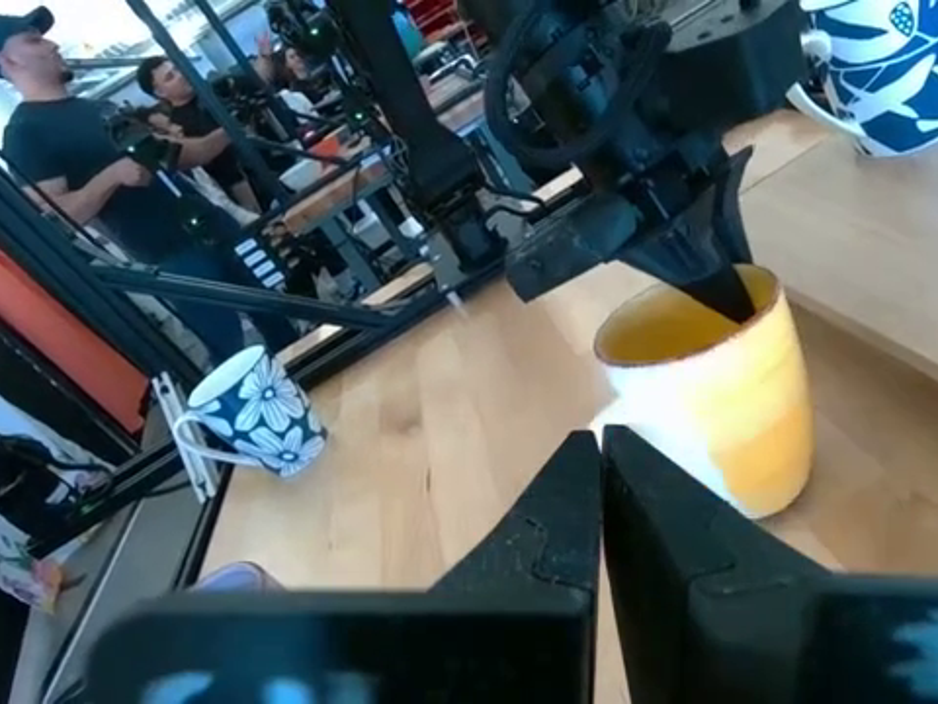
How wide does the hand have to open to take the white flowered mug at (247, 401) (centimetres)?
around 11.7 centimetres
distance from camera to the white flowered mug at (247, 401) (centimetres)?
around 55.0 centimetres
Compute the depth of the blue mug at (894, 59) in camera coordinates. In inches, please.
around 15.0 inches
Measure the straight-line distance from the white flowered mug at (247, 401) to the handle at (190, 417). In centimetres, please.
around 5.5 centimetres
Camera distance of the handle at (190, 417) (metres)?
around 0.555 metres
